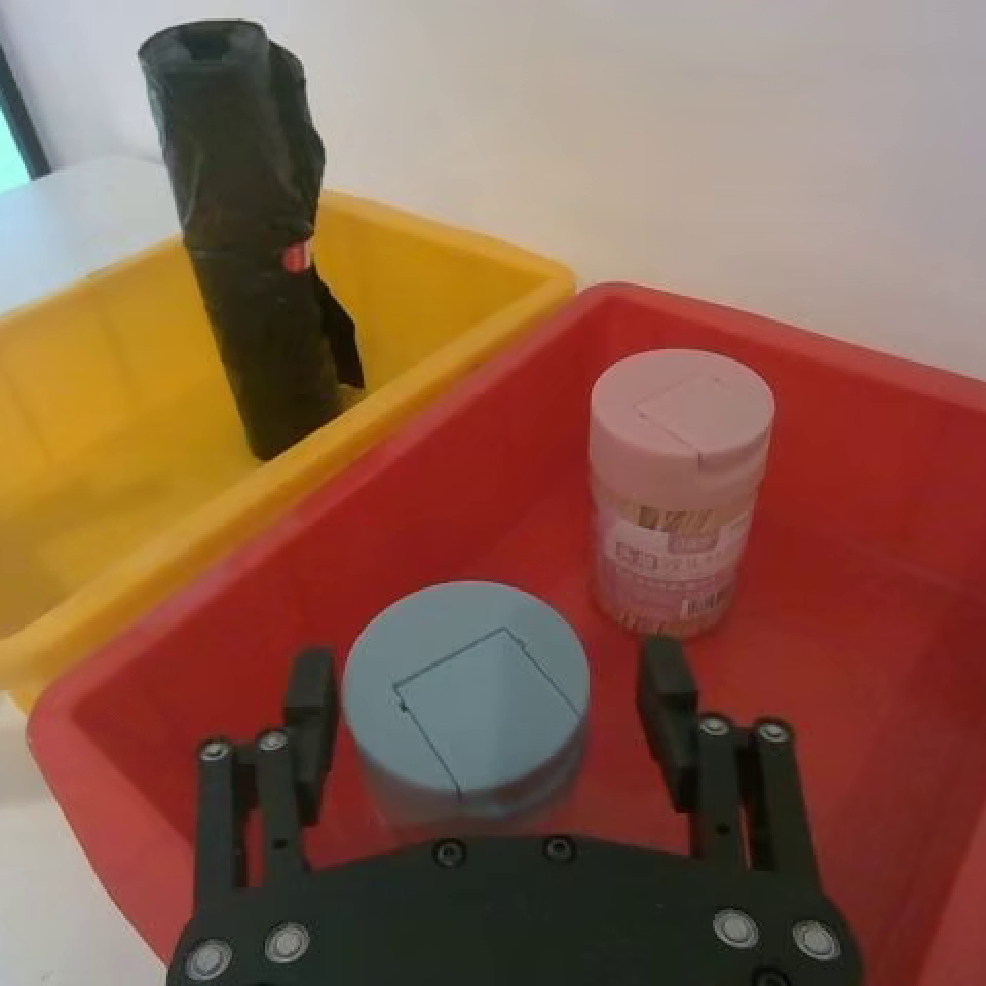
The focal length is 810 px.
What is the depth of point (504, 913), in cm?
10.2
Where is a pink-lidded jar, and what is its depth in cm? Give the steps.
Position in the image: (678, 496)
Edge pixels: (591, 489), (757, 495)
Apparent span = √((757 − 591)² + (495 − 489)²) = 166 px
Actual span ≈ 4.5 cm
Distance = focal length × actual span ÷ apparent span = 810 × 4.5 ÷ 166 = 22.0 cm
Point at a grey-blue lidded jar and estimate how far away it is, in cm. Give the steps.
Position in the image: (471, 719)
Edge pixels: (342, 701), (590, 701)
Apparent span = 590 − 342 = 248 px
Actual span ≈ 4.8 cm
Distance = focal length × actual span ÷ apparent span = 810 × 4.8 ÷ 248 = 15.7 cm
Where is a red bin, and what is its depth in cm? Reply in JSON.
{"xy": [863, 619], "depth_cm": 25.7}
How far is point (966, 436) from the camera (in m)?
0.23
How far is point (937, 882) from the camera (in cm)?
20.1
